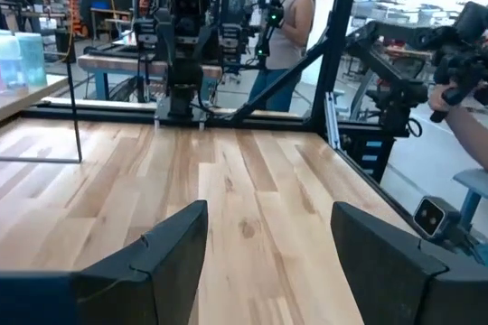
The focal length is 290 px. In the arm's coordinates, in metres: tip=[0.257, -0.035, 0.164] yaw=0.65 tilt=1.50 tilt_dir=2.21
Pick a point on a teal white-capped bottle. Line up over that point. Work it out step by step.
Teal white-capped bottle: at (31, 41)
Spot straight below the gripper: below the image
Offset right in the image ≈ -0.281 m
Offset up in the image ≈ 0.290 m
Image right, in the arm's axes = (cos(yaw), sin(yaw)) = (cos(0.65), sin(0.65)) = (0.796, 0.605)
Image up, in the arm's axes = (-sin(yaw), cos(yaw)) = (-0.605, 0.796)
Move = offset right × image right + offset up × image up = -0.281 × (0.796, 0.605) + 0.290 × (-0.605, 0.796) = (-0.399, 0.061) m
New position = tip + move = (0.257, -0.035) + (-0.399, 0.061) = (-0.142, 0.026) m
Distance to move = √((-0.399)² + 0.061²) = 0.404 m
Already lined up (within 0.02 m)? 0.404 ≥ 0.02, so no
